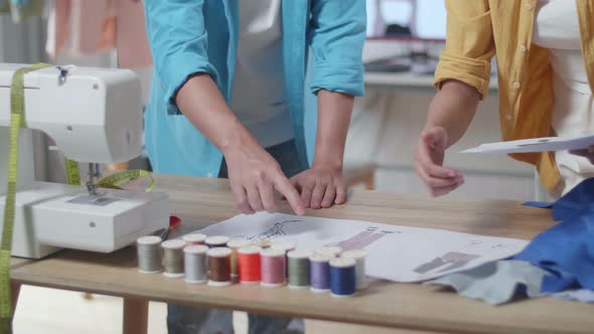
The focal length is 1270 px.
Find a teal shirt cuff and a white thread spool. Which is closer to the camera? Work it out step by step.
Teal shirt cuff: pixel (182, 74), depth ~ 216.9 cm
White thread spool: pixel (358, 266), depth ~ 170.7 cm
Depths: 170.7 < 216.9
Closer to the camera: white thread spool
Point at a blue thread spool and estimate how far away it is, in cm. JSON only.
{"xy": [342, 277], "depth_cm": 168.4}
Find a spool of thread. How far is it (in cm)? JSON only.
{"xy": [273, 268], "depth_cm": 172.6}
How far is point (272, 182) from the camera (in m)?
2.005
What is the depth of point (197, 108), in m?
2.154
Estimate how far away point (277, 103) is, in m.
2.522
